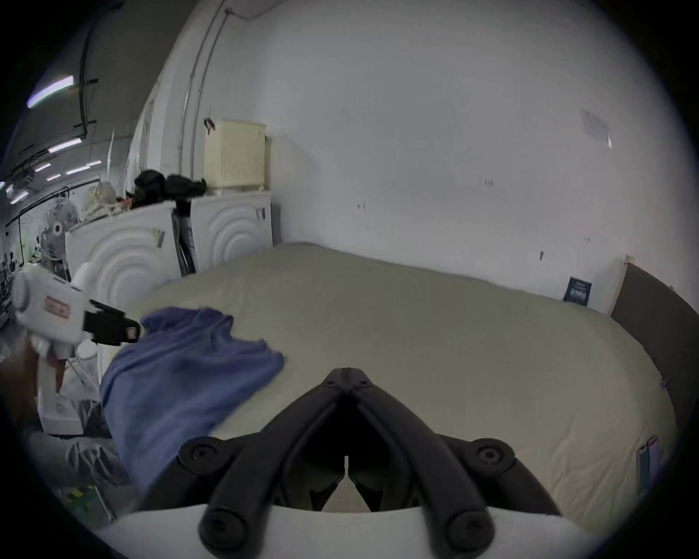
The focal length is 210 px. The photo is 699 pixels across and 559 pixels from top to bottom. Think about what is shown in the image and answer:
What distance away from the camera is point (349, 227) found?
1155 millimetres

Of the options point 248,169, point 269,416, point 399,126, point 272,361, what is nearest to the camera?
point 269,416

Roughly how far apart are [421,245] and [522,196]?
1.882 ft

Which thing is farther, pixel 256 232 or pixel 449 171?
pixel 256 232

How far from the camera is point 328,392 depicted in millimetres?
85

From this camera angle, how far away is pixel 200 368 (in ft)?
1.029

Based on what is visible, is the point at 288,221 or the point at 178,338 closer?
the point at 178,338

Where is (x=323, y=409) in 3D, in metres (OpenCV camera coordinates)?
(-0.010, 0.052, 0.072)

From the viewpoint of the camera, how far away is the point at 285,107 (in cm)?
105.1

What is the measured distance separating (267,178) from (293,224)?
428 mm

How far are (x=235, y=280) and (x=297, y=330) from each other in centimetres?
39.4

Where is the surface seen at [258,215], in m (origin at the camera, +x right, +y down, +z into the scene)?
(-0.558, -0.394, 1.150)

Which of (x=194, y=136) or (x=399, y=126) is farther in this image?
(x=194, y=136)

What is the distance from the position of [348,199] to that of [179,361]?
1.061m

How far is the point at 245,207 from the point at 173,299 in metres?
0.711

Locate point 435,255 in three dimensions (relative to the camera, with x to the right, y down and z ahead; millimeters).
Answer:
(430, -123, 974)

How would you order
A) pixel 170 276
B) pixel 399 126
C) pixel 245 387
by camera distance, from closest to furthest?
1. pixel 245 387
2. pixel 170 276
3. pixel 399 126

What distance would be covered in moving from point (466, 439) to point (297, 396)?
27.5 cm

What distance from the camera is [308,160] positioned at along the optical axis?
1128 millimetres

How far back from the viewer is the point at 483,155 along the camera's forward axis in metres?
0.705

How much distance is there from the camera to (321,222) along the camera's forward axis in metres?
1.232

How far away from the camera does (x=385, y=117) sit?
839mm

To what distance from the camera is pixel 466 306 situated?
60.2 cm
